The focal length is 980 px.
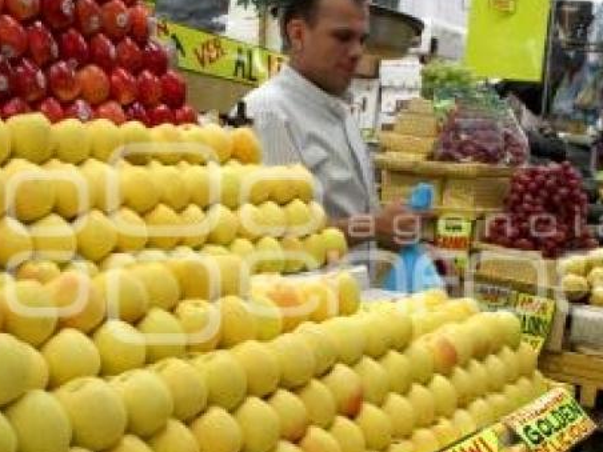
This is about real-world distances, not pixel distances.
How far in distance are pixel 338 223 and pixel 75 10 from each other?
38.6 inches

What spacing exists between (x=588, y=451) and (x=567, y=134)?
200 inches

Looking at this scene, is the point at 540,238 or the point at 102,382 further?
the point at 540,238

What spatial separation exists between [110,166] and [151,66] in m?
1.15

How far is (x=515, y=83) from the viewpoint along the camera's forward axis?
7296 mm

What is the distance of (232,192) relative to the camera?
84.8 inches

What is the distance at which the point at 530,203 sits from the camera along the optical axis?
4.58 metres

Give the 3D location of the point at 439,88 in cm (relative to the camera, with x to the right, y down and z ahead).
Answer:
(78, -78, 549)

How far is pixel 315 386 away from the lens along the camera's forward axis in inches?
69.4

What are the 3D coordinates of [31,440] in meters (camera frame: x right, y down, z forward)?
(-0.35, 0.28, 1.28)

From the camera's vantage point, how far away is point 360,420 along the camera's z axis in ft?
6.02

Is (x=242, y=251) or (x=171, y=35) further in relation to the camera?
(x=171, y=35)

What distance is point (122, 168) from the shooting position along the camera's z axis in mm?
1980

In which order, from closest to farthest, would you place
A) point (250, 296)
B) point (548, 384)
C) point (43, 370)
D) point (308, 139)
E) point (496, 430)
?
point (43, 370) → point (250, 296) → point (496, 430) → point (548, 384) → point (308, 139)

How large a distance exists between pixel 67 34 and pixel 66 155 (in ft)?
3.48

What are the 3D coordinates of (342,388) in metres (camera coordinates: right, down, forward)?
(0.08, 0.30, 1.80)

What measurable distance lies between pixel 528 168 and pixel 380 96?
14.8ft

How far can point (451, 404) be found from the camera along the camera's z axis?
210 centimetres

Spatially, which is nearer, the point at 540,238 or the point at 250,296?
the point at 250,296

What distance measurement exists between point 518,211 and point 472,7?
1695 millimetres

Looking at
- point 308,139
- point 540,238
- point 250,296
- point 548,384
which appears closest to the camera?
point 250,296

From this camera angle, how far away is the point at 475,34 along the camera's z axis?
5731 mm

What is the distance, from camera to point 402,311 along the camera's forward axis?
2.17 m
